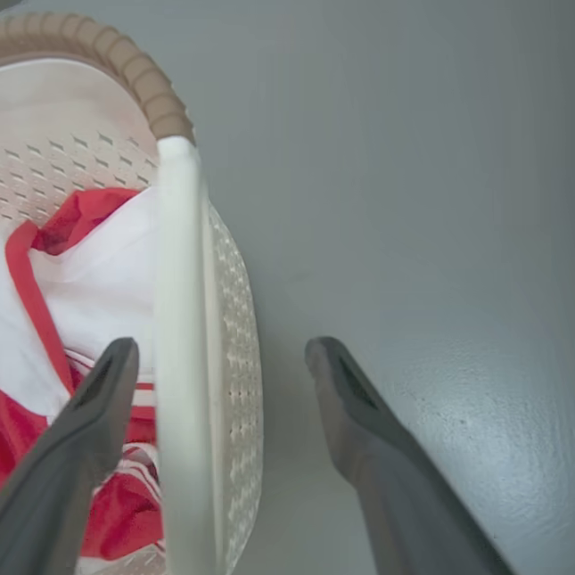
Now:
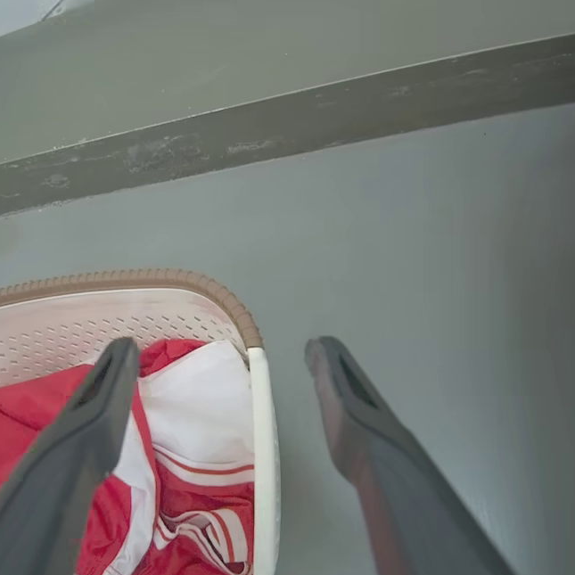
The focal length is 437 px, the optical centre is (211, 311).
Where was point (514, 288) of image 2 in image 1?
out of view
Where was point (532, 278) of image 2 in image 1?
out of view
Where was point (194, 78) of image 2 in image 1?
out of view
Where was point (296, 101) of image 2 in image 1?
out of view
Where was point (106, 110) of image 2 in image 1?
out of view
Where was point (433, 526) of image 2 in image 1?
on the gripper
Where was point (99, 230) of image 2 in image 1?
out of view
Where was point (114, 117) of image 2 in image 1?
out of view
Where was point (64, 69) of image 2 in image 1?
out of view
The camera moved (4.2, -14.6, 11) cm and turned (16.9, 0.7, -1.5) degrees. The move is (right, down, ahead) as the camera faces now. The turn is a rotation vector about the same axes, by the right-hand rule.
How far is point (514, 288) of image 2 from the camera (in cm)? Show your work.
In image 1: out of view, so can't triangulate
Depth by eye ≈ 33.2 cm
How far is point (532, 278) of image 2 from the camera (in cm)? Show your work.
In image 1: out of view, so can't triangulate
Depth by eye ≈ 33.1 cm
